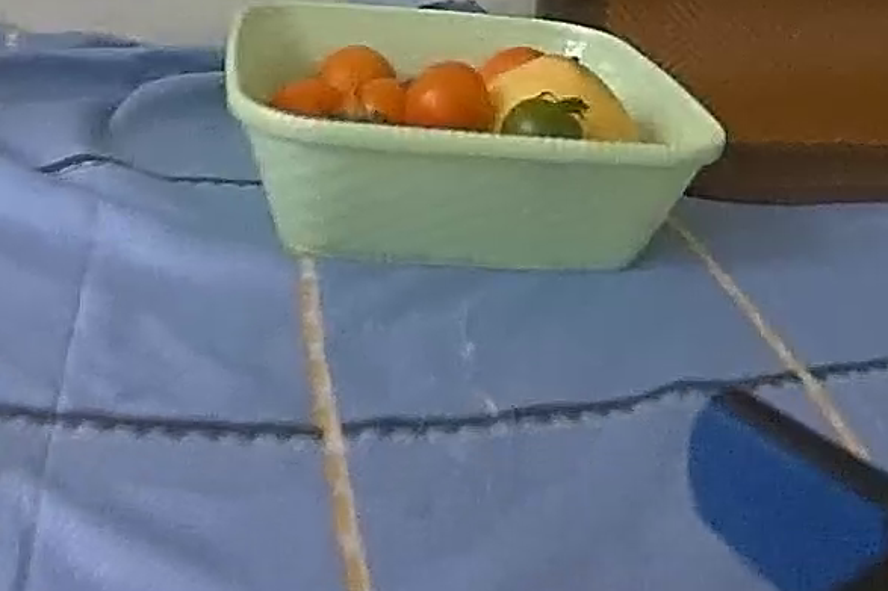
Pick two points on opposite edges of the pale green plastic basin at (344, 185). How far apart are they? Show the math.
Real span ≈ 15.8 cm
Edge pixels: (239, 122), (717, 158)
Span in pixels = √((717 − 239)² + (158 − 122)²) = 479 px
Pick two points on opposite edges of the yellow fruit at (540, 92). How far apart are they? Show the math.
Real span ≈ 4.7 cm
Edge pixels: (490, 84), (622, 105)
Span in pixels = √((622 − 490)² + (105 − 84)²) = 134 px
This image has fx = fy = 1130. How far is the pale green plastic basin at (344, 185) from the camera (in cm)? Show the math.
Distance = focal length × real span / span in pixels = 1130 × 15.8 / 479 = 37.3 cm
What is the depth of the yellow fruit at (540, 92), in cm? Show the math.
Distance = focal length × real span / span in pixels = 1130 × 4.7 / 134 = 39.6 cm
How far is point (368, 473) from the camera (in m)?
0.274
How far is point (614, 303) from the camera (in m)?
0.365
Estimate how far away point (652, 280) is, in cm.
38.4
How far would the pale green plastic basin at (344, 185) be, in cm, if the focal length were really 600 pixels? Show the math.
Distance = focal length × real span / span in pixels = 600 × 15.8 / 479 = 19.8 cm
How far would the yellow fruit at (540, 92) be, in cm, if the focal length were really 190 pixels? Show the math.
Distance = focal length × real span / span in pixels = 190 × 4.7 / 134 = 6.7 cm
